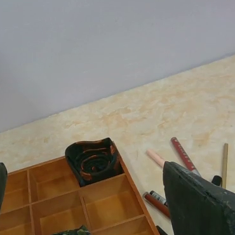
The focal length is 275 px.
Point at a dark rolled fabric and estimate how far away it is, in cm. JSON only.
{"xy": [93, 160], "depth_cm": 50.8}
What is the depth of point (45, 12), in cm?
57.1
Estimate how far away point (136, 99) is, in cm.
69.8
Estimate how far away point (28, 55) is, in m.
0.614
